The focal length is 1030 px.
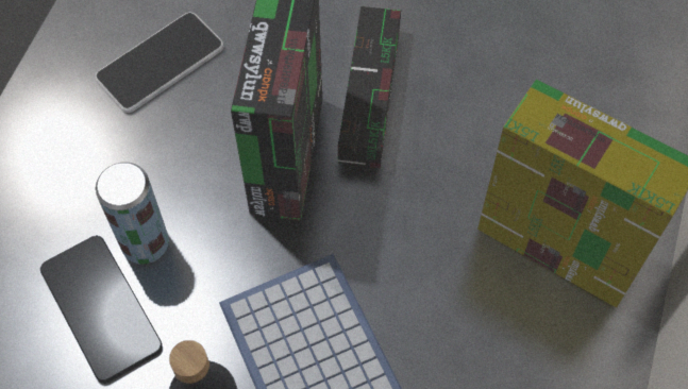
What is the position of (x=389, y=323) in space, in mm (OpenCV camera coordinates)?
(47, 132, 1057)

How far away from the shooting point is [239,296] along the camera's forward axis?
3.465ft

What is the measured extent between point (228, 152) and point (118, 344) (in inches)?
9.88

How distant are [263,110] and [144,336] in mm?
280

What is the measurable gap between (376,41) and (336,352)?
36.6 cm

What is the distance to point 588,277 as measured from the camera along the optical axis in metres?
1.049

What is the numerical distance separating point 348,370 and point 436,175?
248 millimetres

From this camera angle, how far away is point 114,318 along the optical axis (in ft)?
3.447

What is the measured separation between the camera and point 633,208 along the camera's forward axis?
906 mm

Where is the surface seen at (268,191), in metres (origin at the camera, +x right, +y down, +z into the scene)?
(-0.078, -0.003, 1.062)

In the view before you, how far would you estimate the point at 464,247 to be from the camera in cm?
109.7

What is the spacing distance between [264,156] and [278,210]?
114mm

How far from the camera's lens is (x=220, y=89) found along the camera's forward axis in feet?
3.912

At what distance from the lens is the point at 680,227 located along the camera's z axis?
3.624 ft

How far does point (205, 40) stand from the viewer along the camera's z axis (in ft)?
3.988

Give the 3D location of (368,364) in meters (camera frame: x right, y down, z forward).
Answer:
(0.024, 0.167, 1.019)

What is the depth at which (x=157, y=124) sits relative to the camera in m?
1.170
